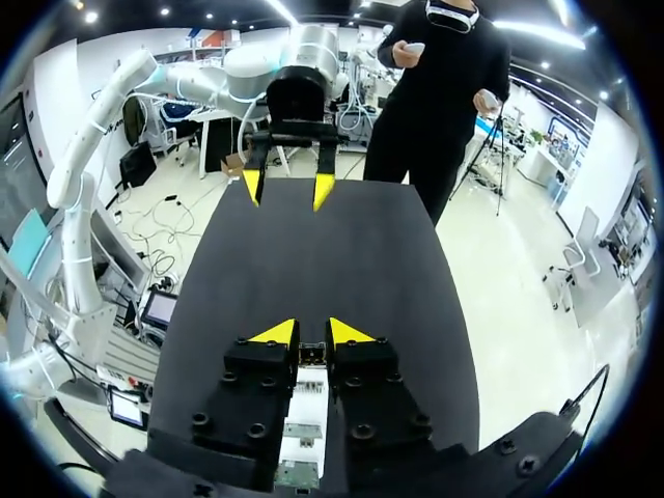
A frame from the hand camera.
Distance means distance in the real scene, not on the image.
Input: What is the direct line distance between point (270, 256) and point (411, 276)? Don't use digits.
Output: fourteen inches
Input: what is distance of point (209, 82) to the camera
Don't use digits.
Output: thirteen inches
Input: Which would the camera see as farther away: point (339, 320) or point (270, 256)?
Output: point (270, 256)
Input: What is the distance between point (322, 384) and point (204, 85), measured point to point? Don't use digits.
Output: twenty-five inches
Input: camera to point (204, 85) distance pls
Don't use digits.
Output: thirteen inches
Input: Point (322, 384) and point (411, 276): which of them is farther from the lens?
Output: point (411, 276)
